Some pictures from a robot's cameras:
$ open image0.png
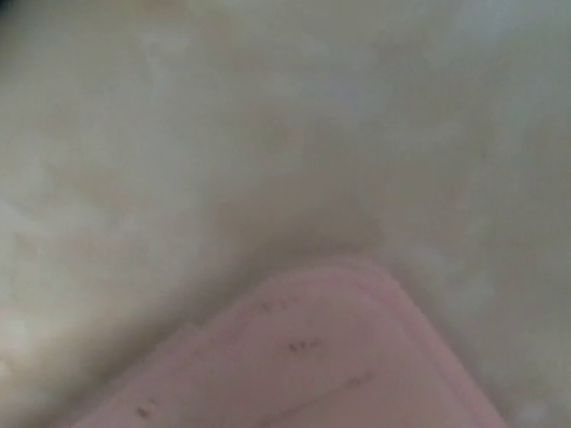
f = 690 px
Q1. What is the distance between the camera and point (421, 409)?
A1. Roughly 0.131 m.

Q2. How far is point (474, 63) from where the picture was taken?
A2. Looks like 0.129 m.

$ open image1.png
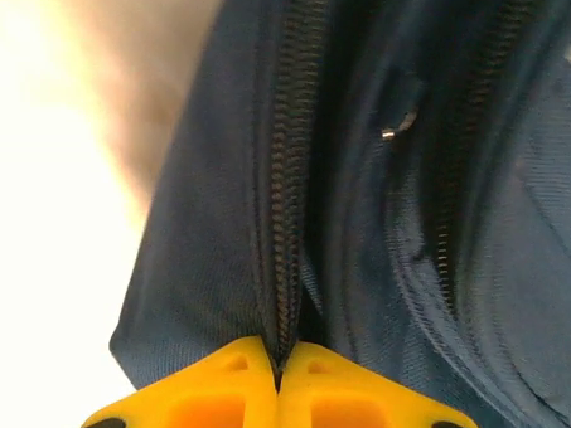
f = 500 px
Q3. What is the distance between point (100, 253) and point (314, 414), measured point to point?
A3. My estimate is 0.120 m.

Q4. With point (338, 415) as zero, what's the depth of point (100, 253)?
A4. Point (100, 253) sits 0.095 m further back.

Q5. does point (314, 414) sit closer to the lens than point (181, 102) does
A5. yep

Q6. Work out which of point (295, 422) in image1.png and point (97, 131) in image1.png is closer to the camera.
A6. It looks like point (295, 422) in image1.png is nearer.

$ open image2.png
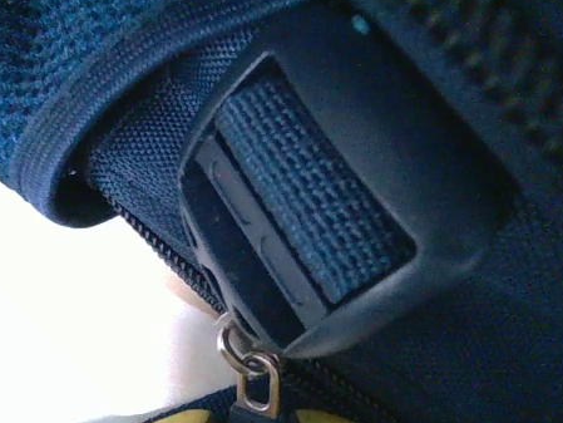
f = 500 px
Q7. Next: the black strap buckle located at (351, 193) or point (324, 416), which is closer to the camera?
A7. The black strap buckle located at (351, 193), by the look of it.

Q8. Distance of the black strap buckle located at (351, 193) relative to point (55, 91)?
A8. 0.043 m

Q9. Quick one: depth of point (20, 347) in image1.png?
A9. Roughly 0.169 m from the viewpoint.

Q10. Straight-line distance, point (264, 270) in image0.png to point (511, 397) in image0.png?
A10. It comes to 0.052 m.

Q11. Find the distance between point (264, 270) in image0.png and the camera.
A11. Somewhere near 0.133 m.

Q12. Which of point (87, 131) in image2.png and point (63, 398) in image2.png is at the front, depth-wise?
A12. Going with point (87, 131) in image2.png.

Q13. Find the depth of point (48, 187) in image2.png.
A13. I'd say 0.071 m.

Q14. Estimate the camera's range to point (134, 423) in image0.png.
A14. It's 0.133 m away.

